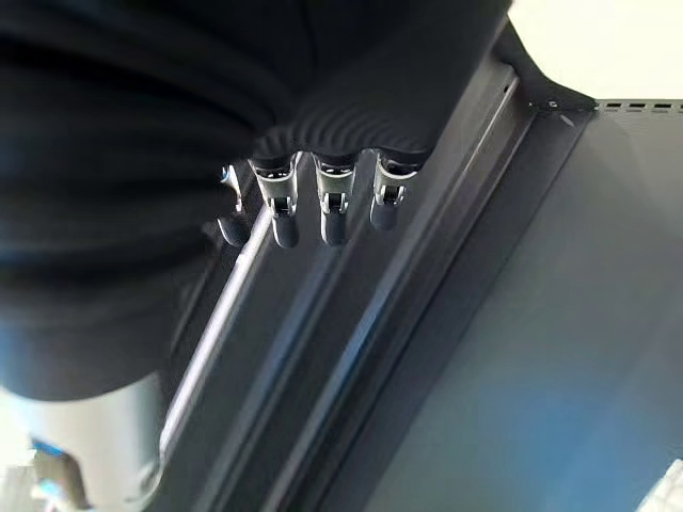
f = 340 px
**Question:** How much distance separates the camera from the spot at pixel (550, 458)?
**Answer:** 392 millimeters from the camera.

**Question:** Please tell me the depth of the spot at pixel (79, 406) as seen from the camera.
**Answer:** About 63 millimeters from the camera.

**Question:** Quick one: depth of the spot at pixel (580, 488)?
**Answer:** Somewhere near 360 millimeters.

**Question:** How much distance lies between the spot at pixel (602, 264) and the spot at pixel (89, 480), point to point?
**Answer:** It's about 515 millimeters.

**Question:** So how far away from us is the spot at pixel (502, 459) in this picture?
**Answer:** 435 millimeters or so.

